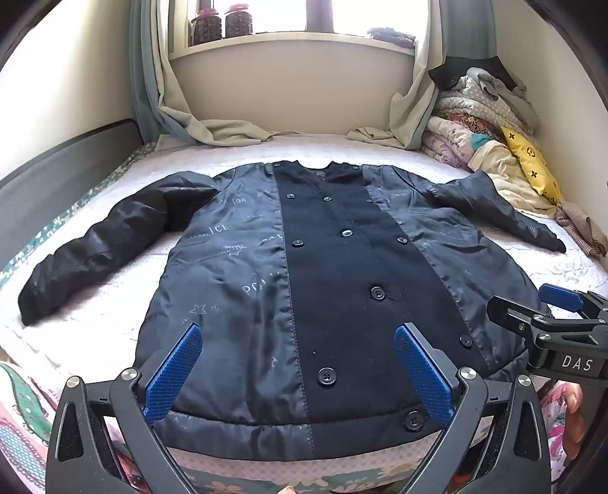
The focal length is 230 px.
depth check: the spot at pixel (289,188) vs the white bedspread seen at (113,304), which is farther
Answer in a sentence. Comparing how far the spot at pixel (289,188) and the white bedspread seen at (113,304) are from the camera, the farther is the spot at pixel (289,188).
